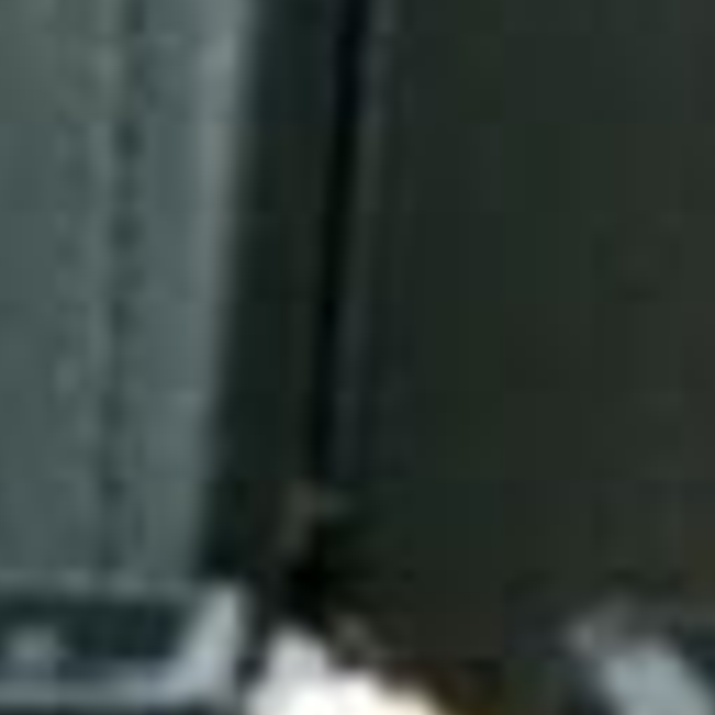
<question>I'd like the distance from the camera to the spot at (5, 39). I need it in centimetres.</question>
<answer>6.9 cm</answer>
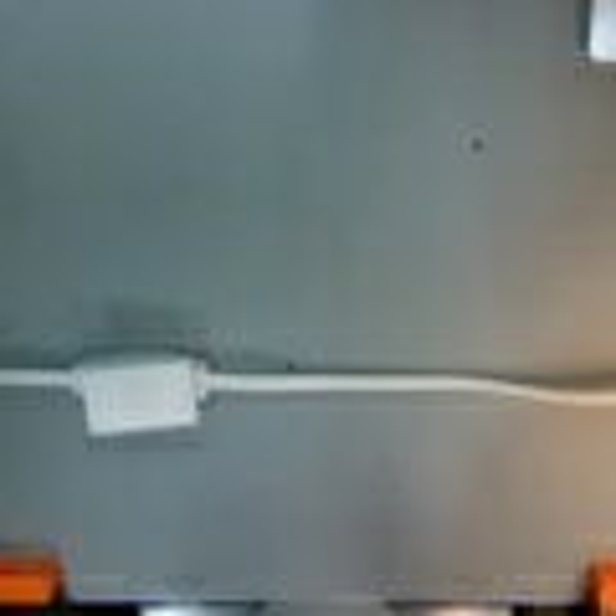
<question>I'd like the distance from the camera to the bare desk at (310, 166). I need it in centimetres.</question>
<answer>31.3 cm</answer>
